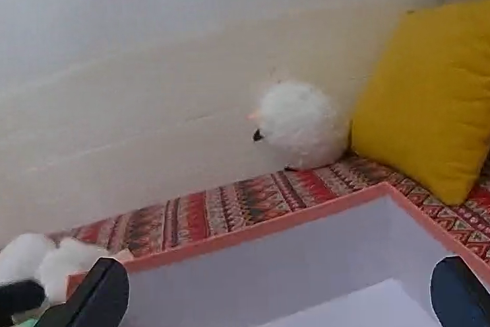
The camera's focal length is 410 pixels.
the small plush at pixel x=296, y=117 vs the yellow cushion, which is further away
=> The small plush.
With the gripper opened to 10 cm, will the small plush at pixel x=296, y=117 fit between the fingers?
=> No.
